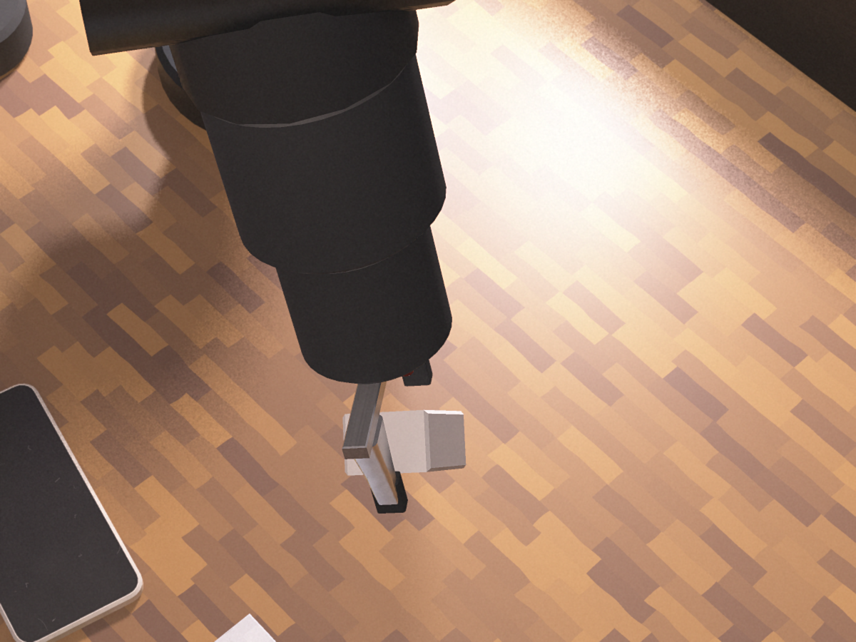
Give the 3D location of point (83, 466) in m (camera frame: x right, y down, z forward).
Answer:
(-0.185, 0.078, 1.057)

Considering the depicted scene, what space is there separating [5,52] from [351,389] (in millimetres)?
310

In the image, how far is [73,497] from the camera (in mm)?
1037

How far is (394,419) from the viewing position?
2.366ft

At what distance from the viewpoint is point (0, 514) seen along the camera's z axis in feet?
3.383

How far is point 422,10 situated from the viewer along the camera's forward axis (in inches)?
48.79

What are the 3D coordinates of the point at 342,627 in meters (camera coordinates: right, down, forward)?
(-0.044, 0.157, 1.008)

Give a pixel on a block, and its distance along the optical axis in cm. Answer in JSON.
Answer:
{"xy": [421, 441], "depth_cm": 71.8}

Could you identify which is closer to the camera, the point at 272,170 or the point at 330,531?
the point at 272,170

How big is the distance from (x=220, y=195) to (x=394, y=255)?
505 mm

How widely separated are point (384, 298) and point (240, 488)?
39.8 centimetres

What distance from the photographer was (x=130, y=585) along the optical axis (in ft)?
3.313

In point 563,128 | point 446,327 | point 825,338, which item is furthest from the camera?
point 563,128

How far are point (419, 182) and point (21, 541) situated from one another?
0.455m

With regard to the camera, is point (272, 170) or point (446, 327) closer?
point (272, 170)

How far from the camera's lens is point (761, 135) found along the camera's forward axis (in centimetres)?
118.7

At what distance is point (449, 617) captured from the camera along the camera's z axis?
3.318 ft

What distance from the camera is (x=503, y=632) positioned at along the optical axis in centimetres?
100.7
